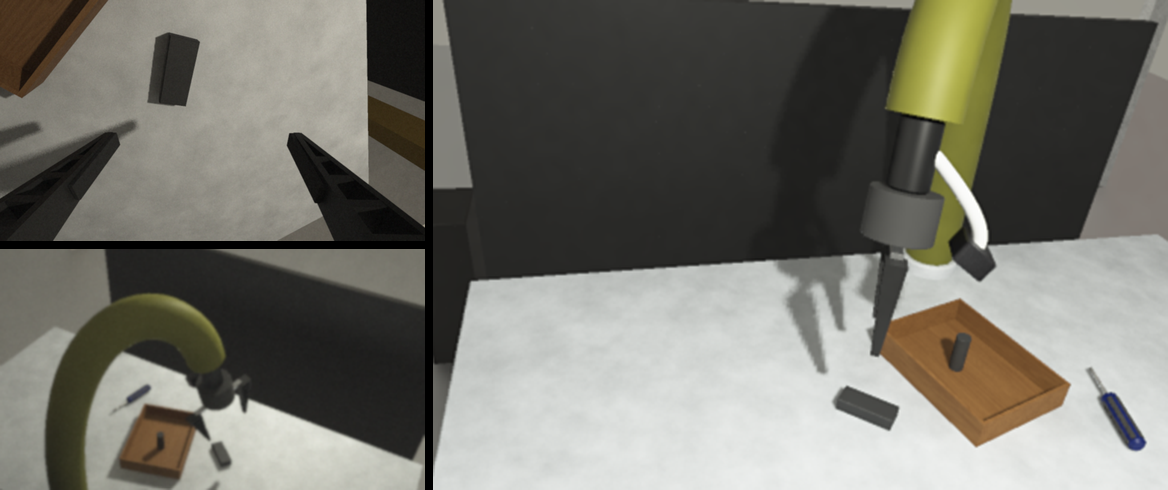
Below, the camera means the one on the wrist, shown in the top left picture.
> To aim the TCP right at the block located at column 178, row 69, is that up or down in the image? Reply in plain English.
It has to go up to point at the block located at column 178, row 69.
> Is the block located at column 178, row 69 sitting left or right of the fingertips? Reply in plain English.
Left, judging by the image.
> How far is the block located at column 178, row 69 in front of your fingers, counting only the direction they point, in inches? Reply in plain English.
The block located at column 178, row 69 is 3.6 inches ahead.
